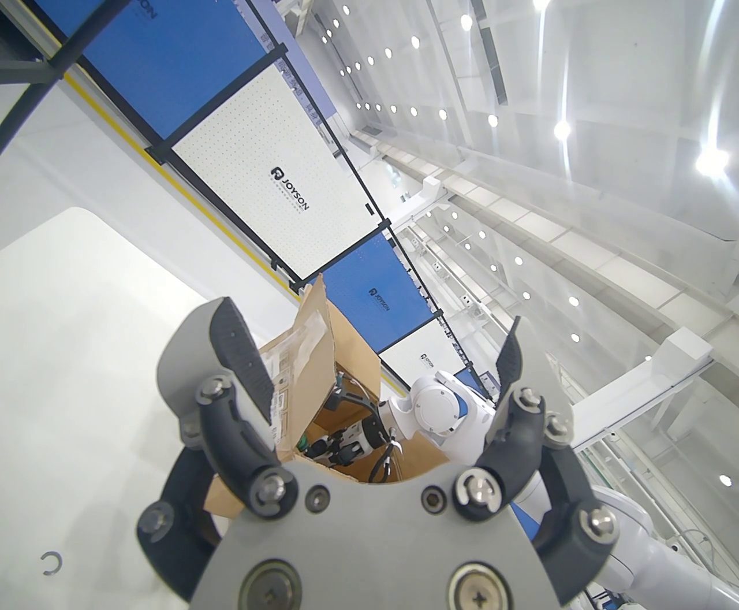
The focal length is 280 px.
the point at column 170, row 229 camera distance	165 cm
the point at column 532, row 221 camera distance	667 cm
the point at column 672, row 363 camera distance	411 cm
the point at column 619, row 247 camera distance	535 cm
